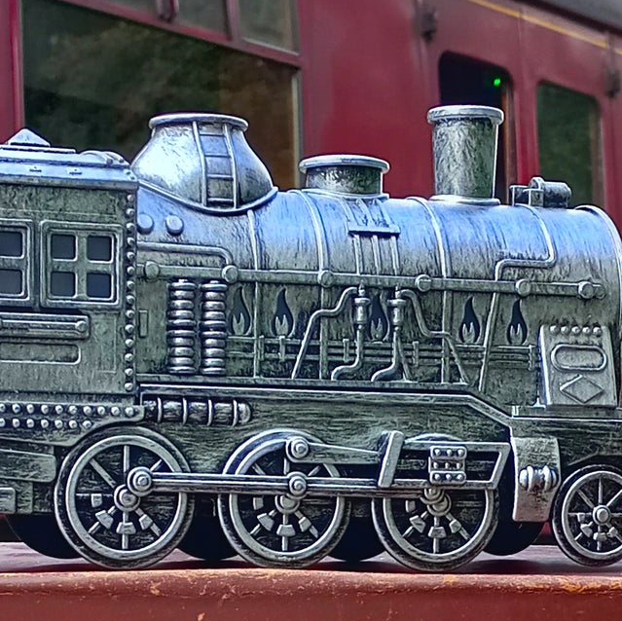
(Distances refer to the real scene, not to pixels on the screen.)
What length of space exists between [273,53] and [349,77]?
249mm

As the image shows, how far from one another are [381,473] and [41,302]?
1.21 feet

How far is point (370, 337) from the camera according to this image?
1.74m

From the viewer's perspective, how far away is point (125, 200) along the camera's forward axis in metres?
1.66

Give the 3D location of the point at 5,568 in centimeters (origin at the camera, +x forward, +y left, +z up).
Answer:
(175, 31, -26)

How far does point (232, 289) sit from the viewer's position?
1696 millimetres

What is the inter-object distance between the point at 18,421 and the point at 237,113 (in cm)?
191

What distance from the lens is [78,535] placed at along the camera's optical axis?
1614 mm

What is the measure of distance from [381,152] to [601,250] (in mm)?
1983

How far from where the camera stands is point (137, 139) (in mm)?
3292

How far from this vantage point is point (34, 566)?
69.5 inches

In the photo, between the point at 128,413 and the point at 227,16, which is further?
the point at 227,16

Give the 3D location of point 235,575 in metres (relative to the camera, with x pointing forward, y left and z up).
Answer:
(1.65, 0.07, -0.25)

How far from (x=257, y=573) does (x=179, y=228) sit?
34 centimetres

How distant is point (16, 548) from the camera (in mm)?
2185

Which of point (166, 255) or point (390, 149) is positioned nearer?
point (166, 255)

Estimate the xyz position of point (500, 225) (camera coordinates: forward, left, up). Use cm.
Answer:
(182, -20, 9)

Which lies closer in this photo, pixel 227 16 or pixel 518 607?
pixel 518 607

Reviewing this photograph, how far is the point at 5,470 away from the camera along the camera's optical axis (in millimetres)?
1600

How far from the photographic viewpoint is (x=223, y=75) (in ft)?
11.2

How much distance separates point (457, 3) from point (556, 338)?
235 cm
